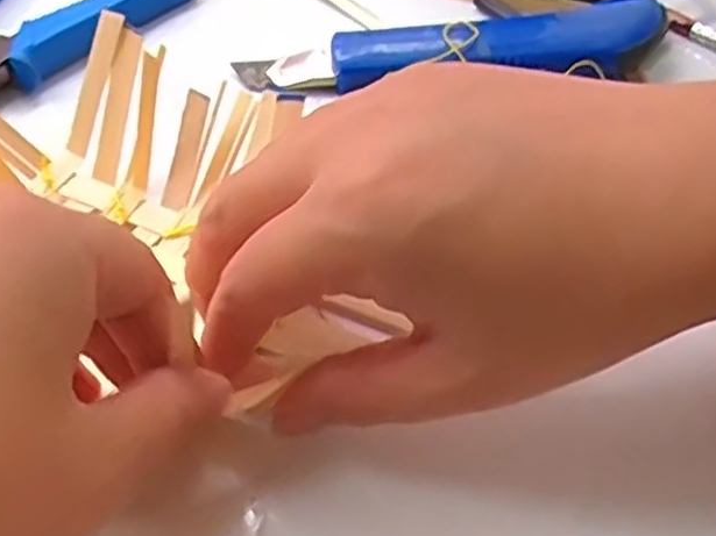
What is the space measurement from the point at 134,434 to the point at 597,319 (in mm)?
94

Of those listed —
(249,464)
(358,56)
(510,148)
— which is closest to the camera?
(510,148)

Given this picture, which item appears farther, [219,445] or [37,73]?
[37,73]

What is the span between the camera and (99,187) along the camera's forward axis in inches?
11.12

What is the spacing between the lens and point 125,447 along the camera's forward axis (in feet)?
0.490

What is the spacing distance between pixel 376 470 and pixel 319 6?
0.248m

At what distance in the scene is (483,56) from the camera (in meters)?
0.320

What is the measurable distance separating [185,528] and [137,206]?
11.9 centimetres

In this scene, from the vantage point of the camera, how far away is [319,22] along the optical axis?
37.9 centimetres

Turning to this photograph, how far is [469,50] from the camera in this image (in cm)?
32.1

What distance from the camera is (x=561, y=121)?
16.9 cm

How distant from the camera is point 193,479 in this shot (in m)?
0.209

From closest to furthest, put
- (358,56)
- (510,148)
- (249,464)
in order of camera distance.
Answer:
1. (510,148)
2. (249,464)
3. (358,56)

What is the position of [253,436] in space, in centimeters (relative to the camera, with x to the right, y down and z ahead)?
(-2.8, 4.5, 21.7)

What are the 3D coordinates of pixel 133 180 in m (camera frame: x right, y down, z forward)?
(-0.076, -0.030, 0.278)

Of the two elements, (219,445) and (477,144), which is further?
(219,445)

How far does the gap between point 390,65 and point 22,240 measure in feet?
0.697

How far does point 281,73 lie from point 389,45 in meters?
0.046

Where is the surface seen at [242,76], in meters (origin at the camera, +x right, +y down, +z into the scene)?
(-0.048, -0.080, 0.338)

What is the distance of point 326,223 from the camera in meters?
0.166

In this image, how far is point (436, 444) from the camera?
215mm

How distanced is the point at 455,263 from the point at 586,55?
0.195 meters

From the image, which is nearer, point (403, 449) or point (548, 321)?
point (548, 321)
